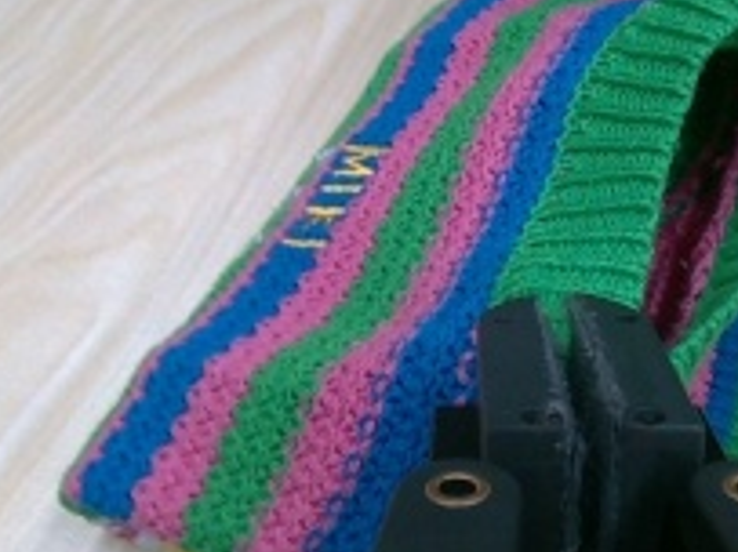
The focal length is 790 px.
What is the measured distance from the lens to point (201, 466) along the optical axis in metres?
0.14

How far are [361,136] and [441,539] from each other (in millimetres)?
141

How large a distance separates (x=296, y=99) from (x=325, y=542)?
6.42 inches

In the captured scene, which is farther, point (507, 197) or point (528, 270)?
point (507, 197)

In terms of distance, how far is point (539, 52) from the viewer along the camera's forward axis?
16.8 centimetres

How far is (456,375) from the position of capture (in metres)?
0.11

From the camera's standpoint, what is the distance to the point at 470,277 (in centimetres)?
13.6

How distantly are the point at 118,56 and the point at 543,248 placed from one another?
0.19 metres

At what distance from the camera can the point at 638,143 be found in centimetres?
11.7

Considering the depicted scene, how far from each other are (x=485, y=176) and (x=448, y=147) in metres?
0.02

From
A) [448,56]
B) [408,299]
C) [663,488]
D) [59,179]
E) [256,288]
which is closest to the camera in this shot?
[663,488]

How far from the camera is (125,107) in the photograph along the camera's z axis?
0.806ft

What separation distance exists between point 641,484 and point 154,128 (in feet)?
0.66

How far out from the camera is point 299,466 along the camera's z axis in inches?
4.57

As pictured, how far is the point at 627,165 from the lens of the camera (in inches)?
4.54

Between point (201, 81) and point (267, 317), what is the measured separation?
0.12m

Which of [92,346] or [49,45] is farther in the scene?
[49,45]

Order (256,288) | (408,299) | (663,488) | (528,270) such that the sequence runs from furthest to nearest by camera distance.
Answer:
(256,288), (408,299), (528,270), (663,488)

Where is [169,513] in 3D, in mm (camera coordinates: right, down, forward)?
(-33, 40, 137)

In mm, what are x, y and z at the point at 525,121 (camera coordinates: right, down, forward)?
(32, -31, 156)

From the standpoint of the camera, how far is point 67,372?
0.649 feet

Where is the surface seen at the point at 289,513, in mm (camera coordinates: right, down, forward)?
(-11, 35, 118)

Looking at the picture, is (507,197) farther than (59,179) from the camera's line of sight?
No
